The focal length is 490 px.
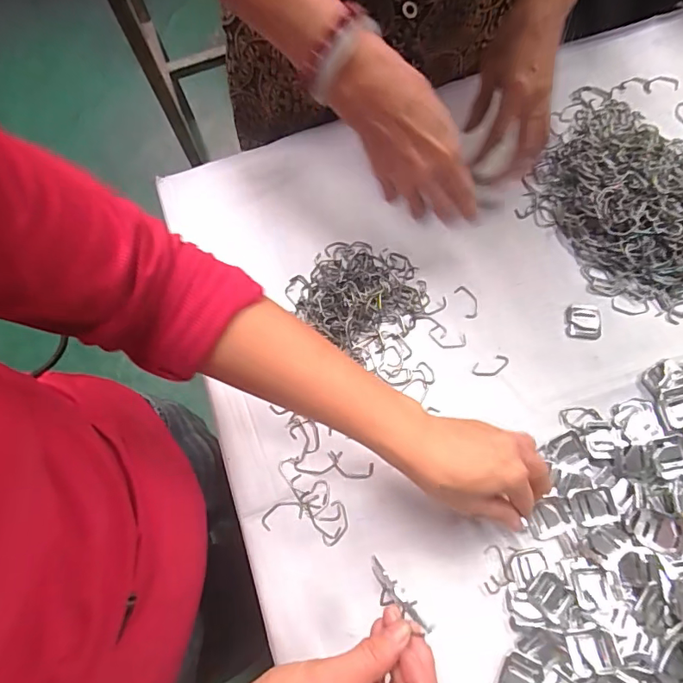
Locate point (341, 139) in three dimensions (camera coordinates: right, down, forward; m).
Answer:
(0.000, -0.227, 0.549)

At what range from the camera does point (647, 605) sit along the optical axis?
385 mm

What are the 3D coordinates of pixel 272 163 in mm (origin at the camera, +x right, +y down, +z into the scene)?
(-79, -204, 561)

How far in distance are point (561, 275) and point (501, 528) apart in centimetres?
25.9

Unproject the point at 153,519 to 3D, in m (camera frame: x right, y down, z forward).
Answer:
(-0.134, 0.126, 0.347)

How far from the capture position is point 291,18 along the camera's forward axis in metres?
0.322

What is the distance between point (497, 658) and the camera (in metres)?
0.390

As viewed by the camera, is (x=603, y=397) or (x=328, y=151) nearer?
(x=603, y=397)

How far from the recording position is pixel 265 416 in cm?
46.5

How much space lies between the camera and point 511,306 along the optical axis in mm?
493

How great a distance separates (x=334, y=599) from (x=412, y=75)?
0.411 m

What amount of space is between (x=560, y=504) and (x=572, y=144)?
1.291 feet

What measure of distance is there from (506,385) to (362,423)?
0.671 feet

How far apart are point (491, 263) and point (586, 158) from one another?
167 mm

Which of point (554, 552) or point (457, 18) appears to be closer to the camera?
point (554, 552)

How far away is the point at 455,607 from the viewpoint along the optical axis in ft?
1.331

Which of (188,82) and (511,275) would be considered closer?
(511,275)

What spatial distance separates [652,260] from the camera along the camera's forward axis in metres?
0.493

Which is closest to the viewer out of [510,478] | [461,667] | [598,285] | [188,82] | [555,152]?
[510,478]

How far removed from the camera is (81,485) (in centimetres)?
28.1

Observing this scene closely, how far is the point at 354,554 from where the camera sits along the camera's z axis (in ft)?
1.389

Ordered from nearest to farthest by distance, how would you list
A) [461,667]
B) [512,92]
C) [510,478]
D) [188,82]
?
[510,478]
[461,667]
[512,92]
[188,82]

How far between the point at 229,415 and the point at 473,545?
24.9cm
